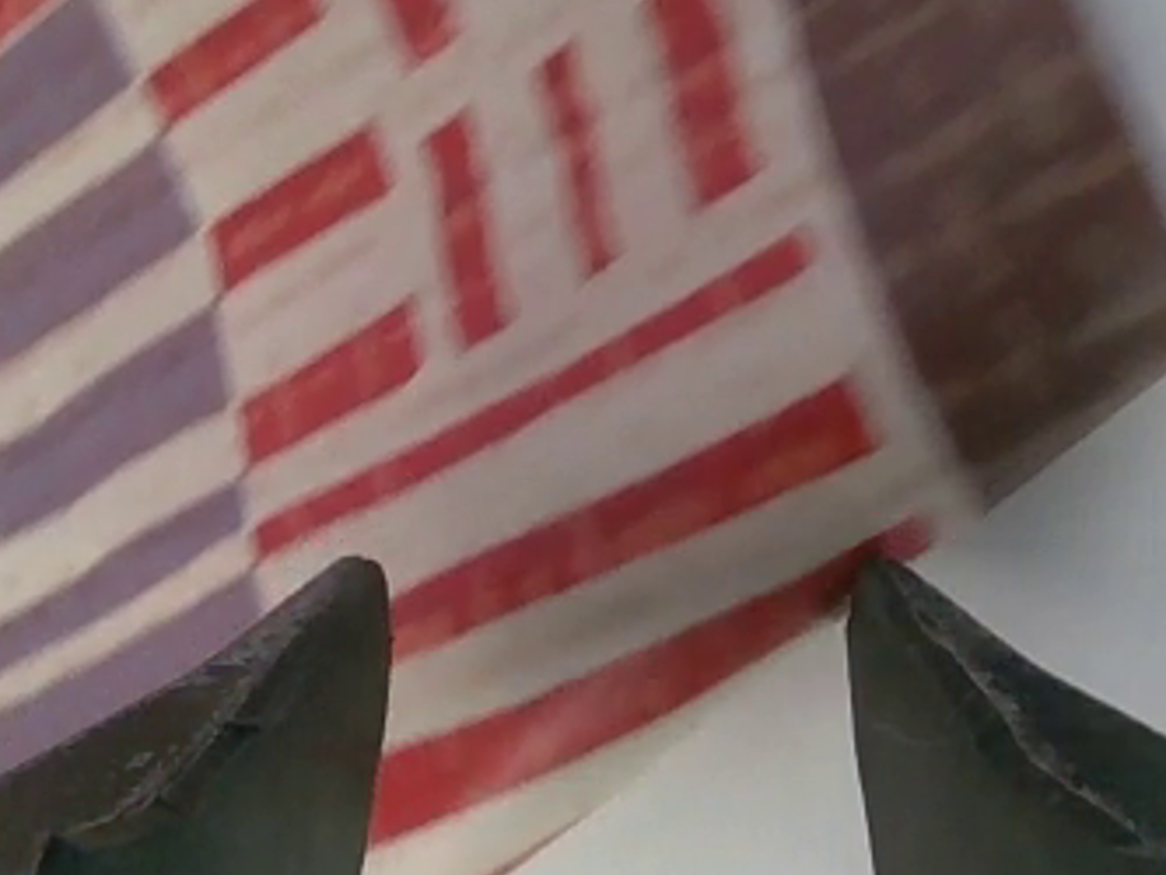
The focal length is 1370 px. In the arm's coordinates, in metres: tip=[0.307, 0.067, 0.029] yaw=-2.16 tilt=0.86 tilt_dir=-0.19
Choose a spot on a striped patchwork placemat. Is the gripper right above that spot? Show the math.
Striped patchwork placemat: at (180, 96)
Where the gripper would land: (683, 544)
Error right in the image ≈ -0.078 m
Error up in the image ≈ 0.057 m
Image right, in the arm's axes = (cos(yaw), sin(yaw)) = (cos(-2.16), sin(-2.16)) = (-0.556, -0.831)
Image up, in the arm's axes = (-sin(yaw), cos(yaw)) = (0.831, -0.556)
Move = error right · image right + error up · image up = -0.078 · (-0.556, -0.831) + 0.057 · (0.831, -0.556) = (0.091, 0.033) m
Target = tip + move = (0.307, 0.067) + (0.091, 0.033) = (0.398, 0.100) m
Distance to move = √(0.091² + 0.033²) = 0.097 m
Lined up (within 0.02 m)? 0.097 ≥ 0.02, so no
